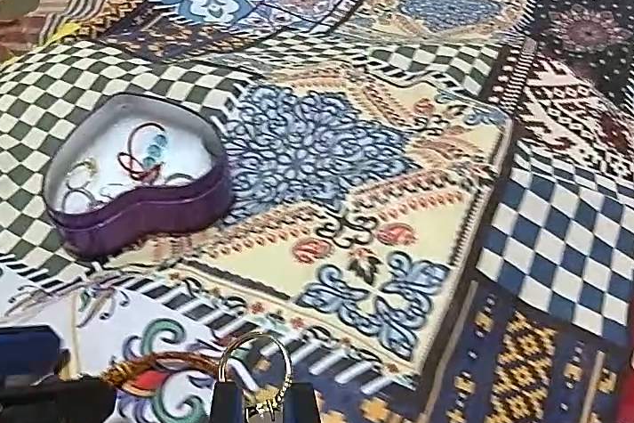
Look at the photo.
Q1. I'm curious how wide the heart-shaped tin is. Give it in inches. Roughly is fine.
A1. 4in

